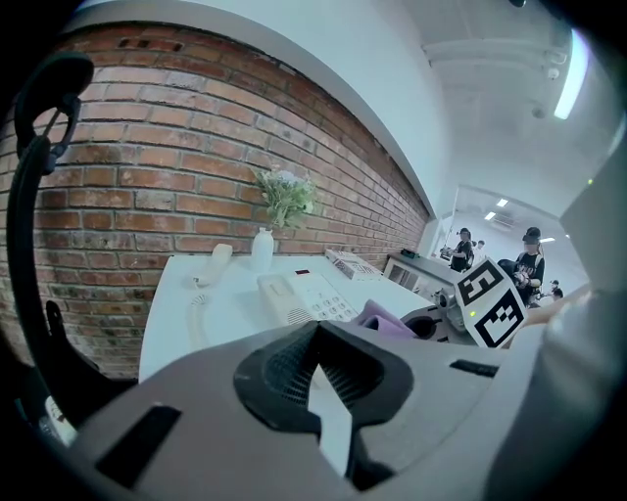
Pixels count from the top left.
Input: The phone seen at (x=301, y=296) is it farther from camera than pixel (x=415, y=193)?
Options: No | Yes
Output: No
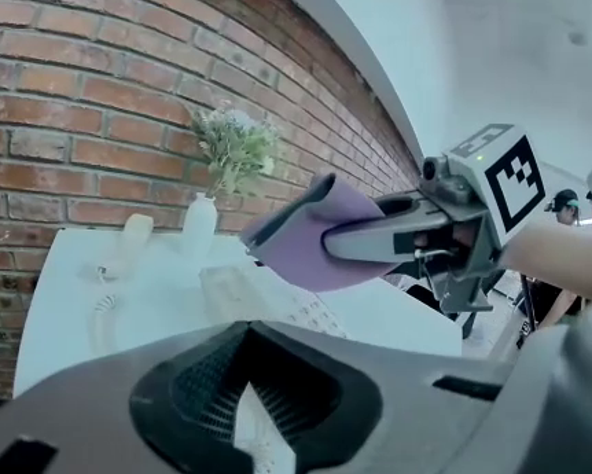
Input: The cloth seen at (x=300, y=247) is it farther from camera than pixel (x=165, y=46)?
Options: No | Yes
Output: No
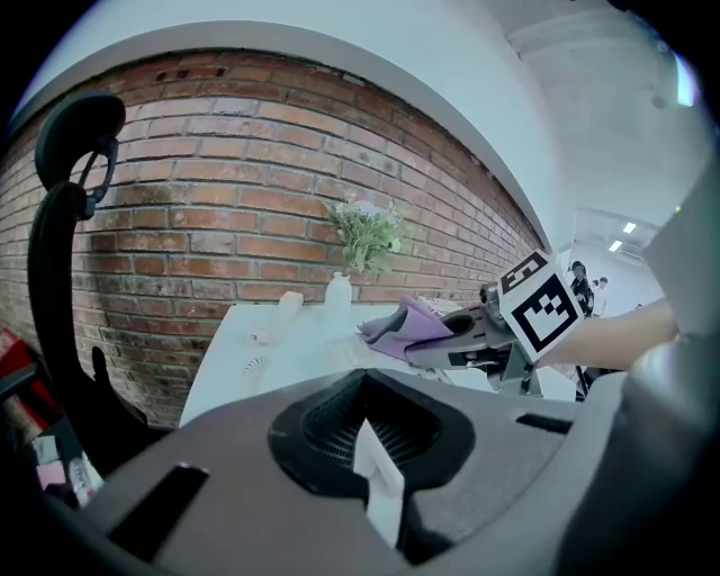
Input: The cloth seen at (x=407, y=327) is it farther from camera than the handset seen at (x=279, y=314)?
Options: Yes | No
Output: No
